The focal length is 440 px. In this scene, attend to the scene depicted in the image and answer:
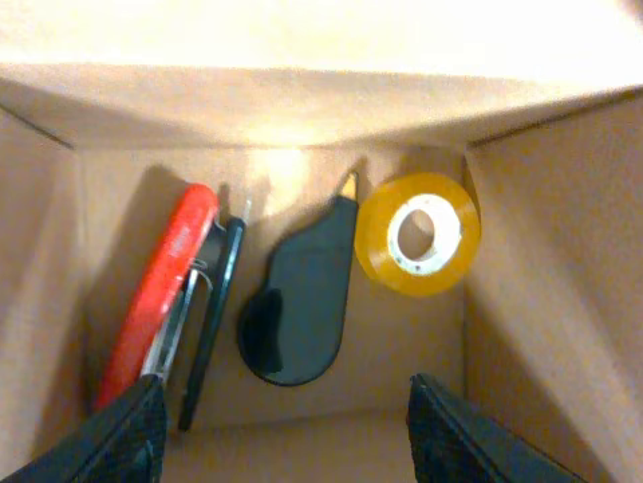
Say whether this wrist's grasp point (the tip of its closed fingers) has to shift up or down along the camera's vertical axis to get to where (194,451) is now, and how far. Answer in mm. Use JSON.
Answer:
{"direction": "down", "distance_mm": 53}

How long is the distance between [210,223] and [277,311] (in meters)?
0.049

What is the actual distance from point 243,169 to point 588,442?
0.171 metres

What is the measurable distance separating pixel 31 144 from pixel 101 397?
103mm

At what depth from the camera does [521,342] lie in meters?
0.187

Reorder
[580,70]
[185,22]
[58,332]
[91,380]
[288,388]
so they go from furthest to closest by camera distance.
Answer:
[288,388] → [91,380] → [58,332] → [580,70] → [185,22]

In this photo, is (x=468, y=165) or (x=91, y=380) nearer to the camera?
(x=91, y=380)

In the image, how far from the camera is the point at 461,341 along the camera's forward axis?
0.228 meters

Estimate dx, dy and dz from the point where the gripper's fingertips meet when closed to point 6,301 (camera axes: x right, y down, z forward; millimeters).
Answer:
(-79, -18, 18)

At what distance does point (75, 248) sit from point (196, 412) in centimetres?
9.1

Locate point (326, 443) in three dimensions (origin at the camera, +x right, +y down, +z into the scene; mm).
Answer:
(2, 87, 187)

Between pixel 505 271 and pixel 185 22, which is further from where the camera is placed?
pixel 505 271

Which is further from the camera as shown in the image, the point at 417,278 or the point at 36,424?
the point at 417,278

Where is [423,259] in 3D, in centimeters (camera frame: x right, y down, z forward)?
(4.7, 0.8, 20.5)

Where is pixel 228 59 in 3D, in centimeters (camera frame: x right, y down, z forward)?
(-2.2, -4.3, 10.1)

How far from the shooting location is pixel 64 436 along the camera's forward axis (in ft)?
0.508

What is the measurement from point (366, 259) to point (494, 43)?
105 millimetres

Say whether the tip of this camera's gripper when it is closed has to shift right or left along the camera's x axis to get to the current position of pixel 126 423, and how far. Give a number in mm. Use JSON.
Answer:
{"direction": "left", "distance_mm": 25}

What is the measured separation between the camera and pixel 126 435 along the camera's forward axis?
7.0 cm

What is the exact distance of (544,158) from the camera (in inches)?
6.71

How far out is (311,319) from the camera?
0.638ft

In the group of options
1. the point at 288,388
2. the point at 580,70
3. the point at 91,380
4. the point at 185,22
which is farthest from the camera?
the point at 288,388

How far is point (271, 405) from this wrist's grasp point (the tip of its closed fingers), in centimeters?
12.1

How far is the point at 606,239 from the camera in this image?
5.83 inches

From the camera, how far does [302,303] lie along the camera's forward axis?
0.194 m

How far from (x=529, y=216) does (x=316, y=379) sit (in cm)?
12.0

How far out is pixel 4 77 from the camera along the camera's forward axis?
0.097 metres
